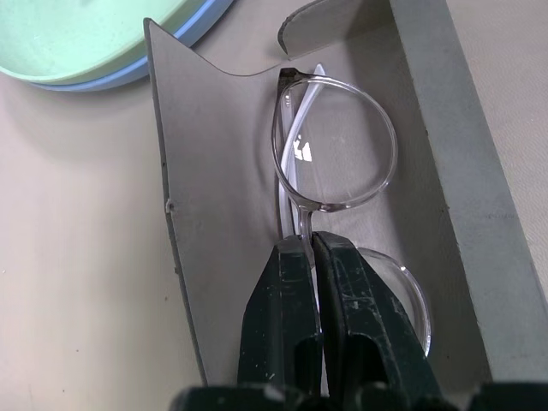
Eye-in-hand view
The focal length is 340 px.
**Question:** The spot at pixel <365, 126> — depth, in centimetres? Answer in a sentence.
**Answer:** Measured from the camera, the spot at pixel <365, 126> is 13.5 cm away.

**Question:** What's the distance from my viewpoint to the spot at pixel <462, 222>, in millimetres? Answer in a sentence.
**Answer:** The spot at pixel <462, 222> has a depth from the camera of 92 mm.

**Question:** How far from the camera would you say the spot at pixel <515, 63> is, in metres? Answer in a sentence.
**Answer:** The spot at pixel <515, 63> is at a depth of 0.113 m.

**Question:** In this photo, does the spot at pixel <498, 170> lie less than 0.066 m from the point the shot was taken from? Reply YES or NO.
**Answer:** NO

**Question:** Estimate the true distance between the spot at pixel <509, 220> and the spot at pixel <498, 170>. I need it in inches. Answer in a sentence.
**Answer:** The distance separating the spot at pixel <509, 220> and the spot at pixel <498, 170> is roughly 0.6 in.

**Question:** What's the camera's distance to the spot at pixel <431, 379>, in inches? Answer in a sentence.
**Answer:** Seen from the camera, the spot at pixel <431, 379> lies at a depth of 2.2 in.

